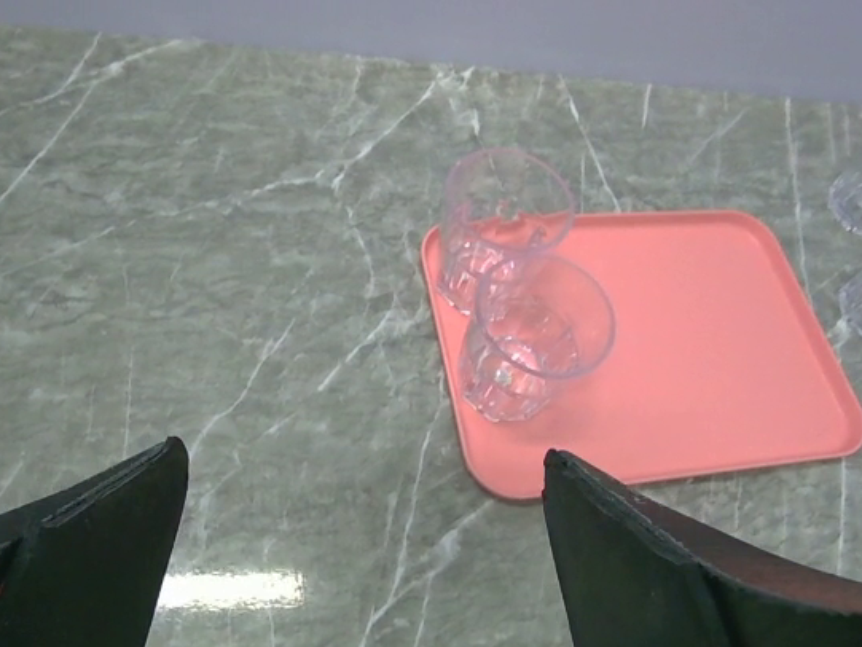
Input: Is the tray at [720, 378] leftward or rightward of the gripper?
Output: right
Input: How far does the hand have to reach forward to get level with the tray? Answer in mm. Number only.
Output: 221
